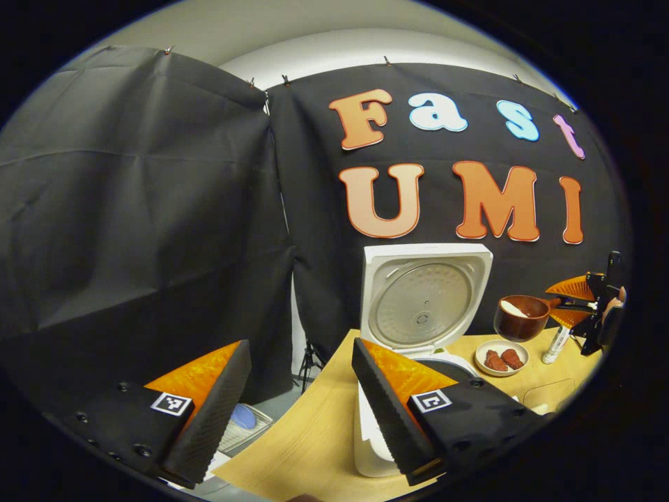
Q1. Find the real distance, not the image one, between point column 263, row 252 and point column 182, row 154. Measure in inches.
A1. 21 inches

Q2. How far back is point column 263, row 252 relative to point column 436, row 259, as seen by the camera? Measure in inches.
A2. 21 inches

Q3. Distance of point column 214, row 341 from the lens? Measure in inches.
A3. 23 inches

Q4. What's the 3D distance point column 275, row 190 to point column 436, row 259? Measure in inches.
A4. 33 inches

Q5. Say the depth of point column 220, row 195. Measure in inches.
A5. 25 inches

Q6. Which would the camera see as farther away: point column 304, row 223 or point column 182, row 154?
A6. Point column 304, row 223

